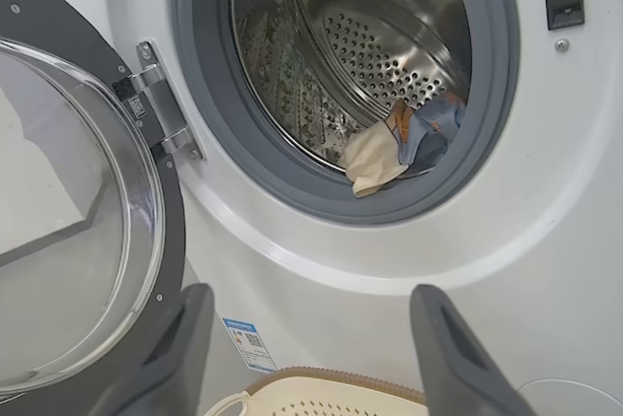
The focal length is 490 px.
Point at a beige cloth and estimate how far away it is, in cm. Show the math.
Pixel: (371, 164)
Opposite edges: (347, 173), (398, 144)
Size in the image = sqrt((398 - 347)^2 + (173 - 144)^2) = 59 px
Physical size ≈ 6.3 cm
Distance from the camera = focal length * physical size / size in the image = 490 * 6.3 / 59 = 52.3 cm
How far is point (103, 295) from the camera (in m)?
0.464
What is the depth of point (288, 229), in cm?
55.0
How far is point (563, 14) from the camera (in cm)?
29.9
